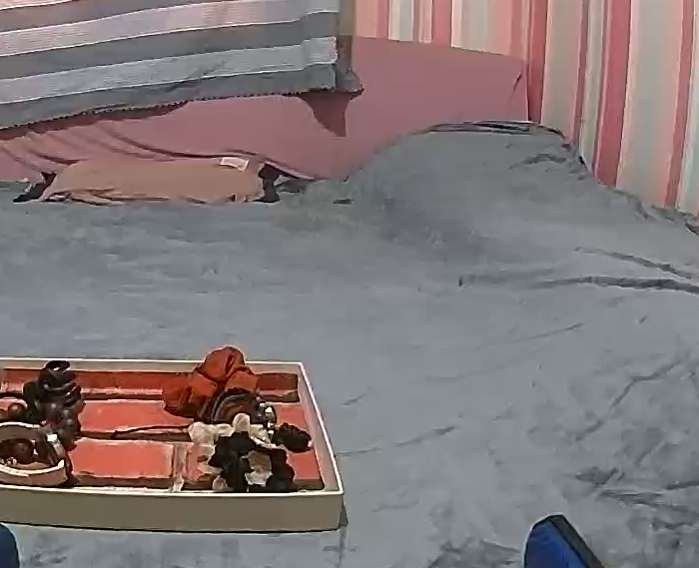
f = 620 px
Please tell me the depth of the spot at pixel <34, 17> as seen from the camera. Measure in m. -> Around 1.772 meters.
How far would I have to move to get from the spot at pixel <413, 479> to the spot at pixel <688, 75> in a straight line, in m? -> Around 1.348 meters.
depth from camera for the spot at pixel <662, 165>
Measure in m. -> Around 1.464 meters.
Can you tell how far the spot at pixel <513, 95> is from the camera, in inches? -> Around 85.1 inches.
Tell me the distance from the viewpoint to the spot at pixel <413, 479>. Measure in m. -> Around 0.497 meters.
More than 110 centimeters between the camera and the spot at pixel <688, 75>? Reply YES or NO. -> YES.
